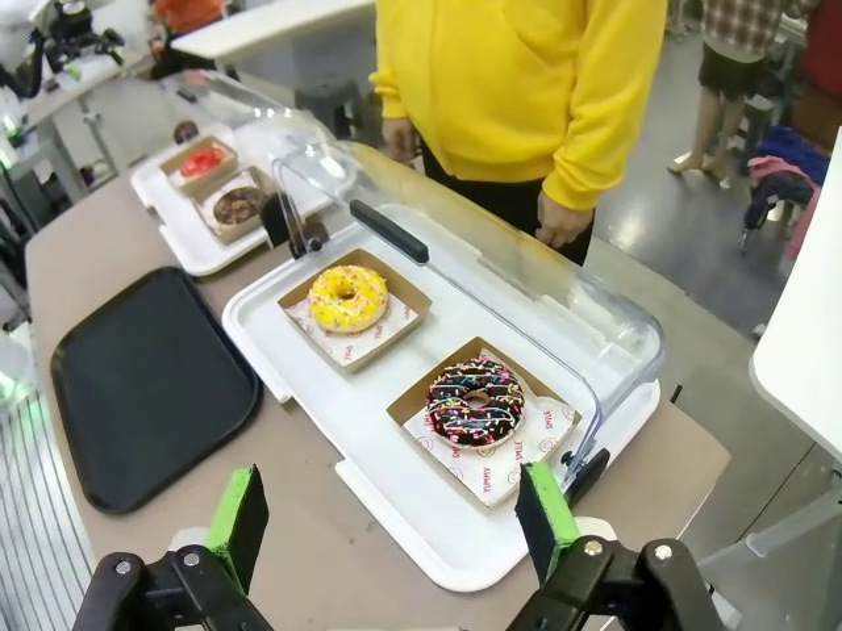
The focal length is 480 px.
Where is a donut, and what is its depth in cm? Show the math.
Pixel: (480, 380)
Edges: (426, 402), (524, 402)
Span in pixels = 524 − 426 = 98 px
Actual span ≈ 9.3 cm
Depth = focal length × actual span / span in pixels = 480 × 9.3 / 98 = 45.6 cm
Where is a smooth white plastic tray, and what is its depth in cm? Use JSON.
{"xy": [437, 522], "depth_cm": 40.8}
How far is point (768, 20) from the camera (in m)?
1.227
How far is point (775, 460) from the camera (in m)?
1.158
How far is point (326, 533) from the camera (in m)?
0.414
